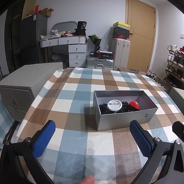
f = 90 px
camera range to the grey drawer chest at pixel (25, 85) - 0.30 m
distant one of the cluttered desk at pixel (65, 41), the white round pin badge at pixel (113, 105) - the cluttered desk
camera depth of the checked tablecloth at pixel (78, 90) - 0.36 m
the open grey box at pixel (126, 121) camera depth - 0.20 m
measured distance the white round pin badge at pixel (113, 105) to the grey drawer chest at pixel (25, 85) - 0.36 m
